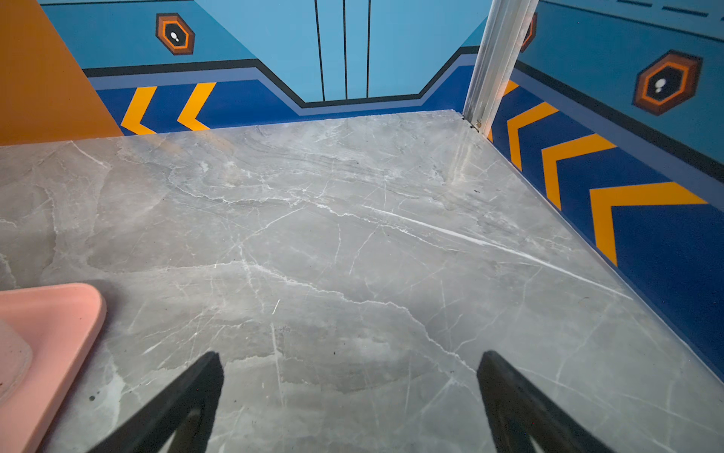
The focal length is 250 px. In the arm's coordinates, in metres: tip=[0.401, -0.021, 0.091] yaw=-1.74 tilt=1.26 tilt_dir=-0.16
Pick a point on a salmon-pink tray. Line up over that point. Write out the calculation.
Salmon-pink tray: pixel (56, 316)
Where the gripper would land: (356, 416)
Offset right in the picture ≈ -0.219 m
Offset up in the picture ≈ 0.052 m
Picture right, in the arm's axes = (cos(yaw), sin(yaw)) = (cos(-1.74), sin(-1.74)) = (-0.168, -0.986)
Picture up, in the arm's axes = (-sin(yaw), cos(yaw)) = (0.986, -0.168)
Move = offset right * picture right + offset up * picture up = -0.219 * (-0.168, -0.986) + 0.052 * (0.986, -0.168) = (0.088, 0.207) m
New position = tip + move = (0.401, -0.021) + (0.088, 0.207) = (0.489, 0.186) m
Distance to move = sqrt(0.088^2 + 0.207^2) = 0.225 m
Lined up before the move (within 0.02 m)? 0.225 >= 0.02, so no
